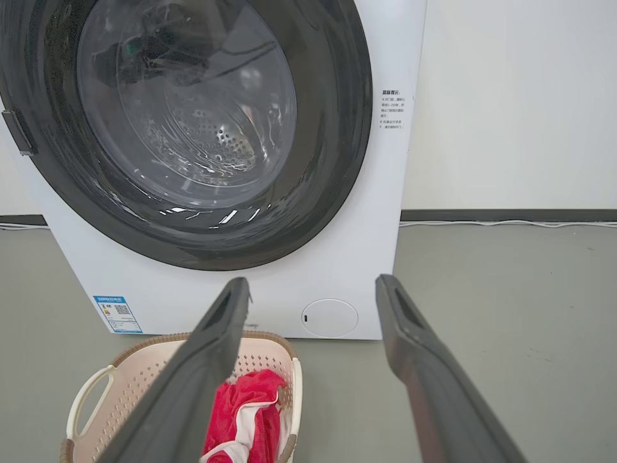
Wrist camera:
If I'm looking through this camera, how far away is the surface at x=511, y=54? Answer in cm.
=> Approximately 73.9 centimetres.
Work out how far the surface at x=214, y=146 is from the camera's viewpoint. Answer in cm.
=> I'd estimate 48.5 centimetres.
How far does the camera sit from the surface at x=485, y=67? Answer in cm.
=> The camera is 75.8 centimetres from the surface at x=485, y=67.
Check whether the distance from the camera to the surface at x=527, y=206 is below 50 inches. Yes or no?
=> Yes
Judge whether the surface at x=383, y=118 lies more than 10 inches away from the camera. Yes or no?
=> Yes
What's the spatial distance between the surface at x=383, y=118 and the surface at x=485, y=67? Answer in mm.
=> About 543 millimetres, straight-line.
